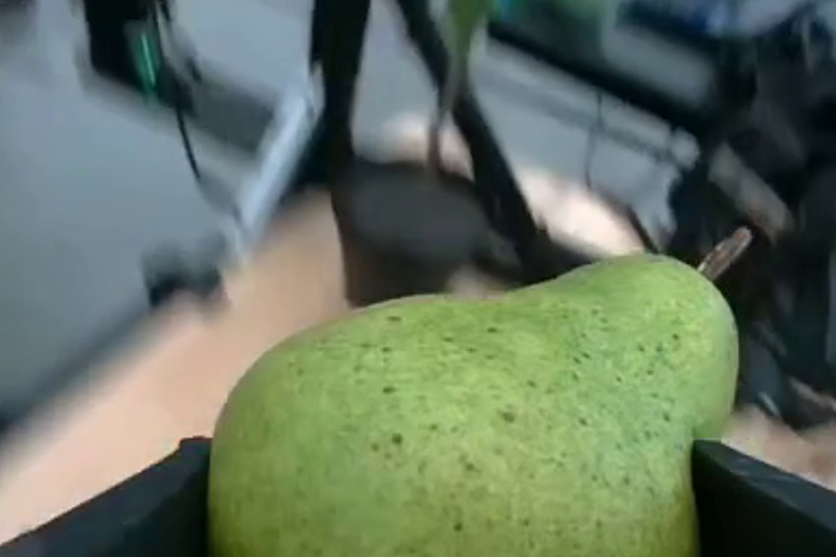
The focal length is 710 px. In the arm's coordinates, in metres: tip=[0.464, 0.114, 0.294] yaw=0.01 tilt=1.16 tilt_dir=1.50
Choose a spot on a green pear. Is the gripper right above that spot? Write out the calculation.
Green pear: pixel (477, 497)
Going straight down, the gripper lands at: (464, 467)
Error right in the picture ~ -0.004 m
Error up in the picture ~ -0.017 m
Picture right, in the arm's axes = (cos(yaw), sin(yaw)) = (cos(0.01), sin(0.01)) = (1.000, 0.010)
Picture up, in the arm's axes = (-sin(yaw), cos(yaw)) = (-0.010, 1.000)
Move = error right * picture right + error up * picture up = -0.004 * (1.000, 0.010) + (-0.017) * (-0.010, 1.000) = (-0.004, -0.017) m
New position = tip + move = (0.464, 0.114) + (-0.004, -0.017) = (0.460, 0.097) m
Length of the move = sqrt((-0.004)**2 + (-0.017)**2) = 0.017 m
Lined up (within 0.02 m)? 0.017 < 0.02, so yes
